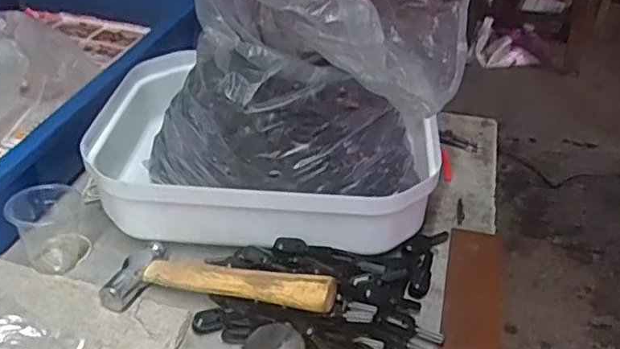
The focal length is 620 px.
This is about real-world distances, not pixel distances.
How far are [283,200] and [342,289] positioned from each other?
7.5 centimetres

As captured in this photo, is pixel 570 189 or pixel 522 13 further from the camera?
pixel 522 13

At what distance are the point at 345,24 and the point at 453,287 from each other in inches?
8.35

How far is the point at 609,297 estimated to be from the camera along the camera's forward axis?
136.3cm

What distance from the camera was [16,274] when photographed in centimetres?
45.7

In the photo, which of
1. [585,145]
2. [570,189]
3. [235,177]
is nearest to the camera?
[235,177]

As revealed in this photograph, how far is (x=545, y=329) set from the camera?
1.27m

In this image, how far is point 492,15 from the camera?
8.605 ft

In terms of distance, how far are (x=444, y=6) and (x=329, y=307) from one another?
0.829 feet

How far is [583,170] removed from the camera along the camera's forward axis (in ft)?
5.95

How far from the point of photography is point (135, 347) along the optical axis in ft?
1.33

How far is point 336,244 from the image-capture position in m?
0.46

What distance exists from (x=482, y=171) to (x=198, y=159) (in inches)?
10.62

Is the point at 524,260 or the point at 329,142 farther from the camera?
the point at 524,260

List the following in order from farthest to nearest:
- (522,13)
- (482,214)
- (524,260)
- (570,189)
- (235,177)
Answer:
(522,13)
(570,189)
(524,260)
(482,214)
(235,177)

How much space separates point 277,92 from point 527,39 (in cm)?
241.8

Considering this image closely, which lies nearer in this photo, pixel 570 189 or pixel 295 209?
pixel 295 209

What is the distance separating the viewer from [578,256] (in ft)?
4.88

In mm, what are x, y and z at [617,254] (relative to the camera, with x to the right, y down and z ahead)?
(732, 190, 1477)

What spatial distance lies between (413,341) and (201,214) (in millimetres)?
174

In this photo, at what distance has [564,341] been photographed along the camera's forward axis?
125.4cm

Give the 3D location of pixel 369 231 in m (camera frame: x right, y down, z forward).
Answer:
(0.043, 0.041, 0.453)

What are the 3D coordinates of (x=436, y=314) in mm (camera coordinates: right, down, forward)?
(88, 98, 435)
